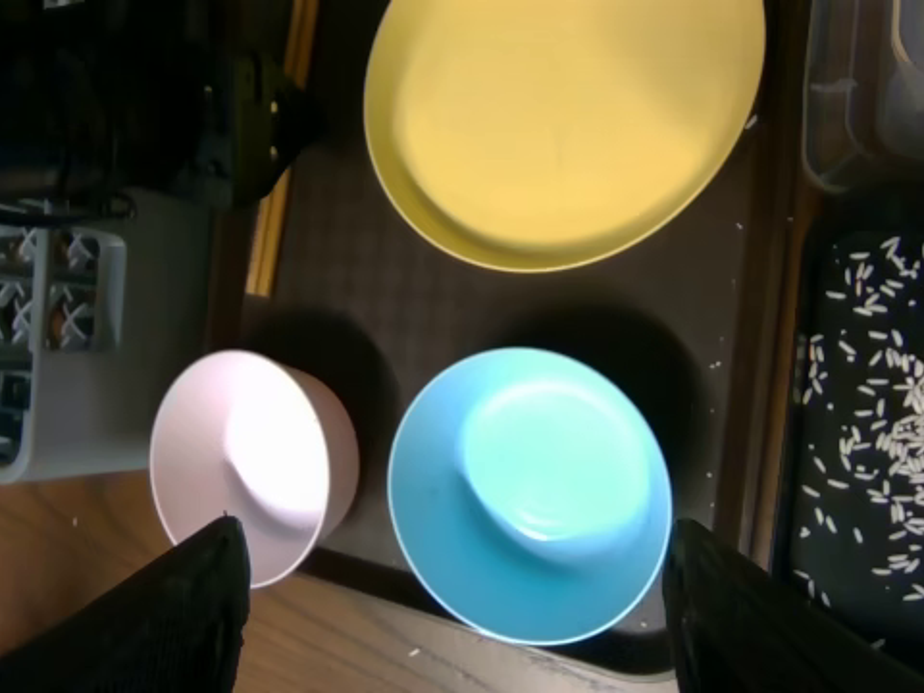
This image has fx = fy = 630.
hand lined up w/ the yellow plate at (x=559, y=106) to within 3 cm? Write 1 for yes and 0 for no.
0

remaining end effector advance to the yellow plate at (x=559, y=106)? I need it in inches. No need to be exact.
Around 10 in.

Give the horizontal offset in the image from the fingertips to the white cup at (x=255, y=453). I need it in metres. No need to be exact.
0.11 m to the left.

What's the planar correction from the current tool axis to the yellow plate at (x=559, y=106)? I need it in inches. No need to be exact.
2 in to the right; 2 in up.

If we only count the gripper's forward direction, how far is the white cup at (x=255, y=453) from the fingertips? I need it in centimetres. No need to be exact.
Around 23 cm.

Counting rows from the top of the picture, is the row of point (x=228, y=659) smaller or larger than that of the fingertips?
Larger.

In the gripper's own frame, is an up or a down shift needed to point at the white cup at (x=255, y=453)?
Down.

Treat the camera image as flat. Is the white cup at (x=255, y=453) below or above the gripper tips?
Above.

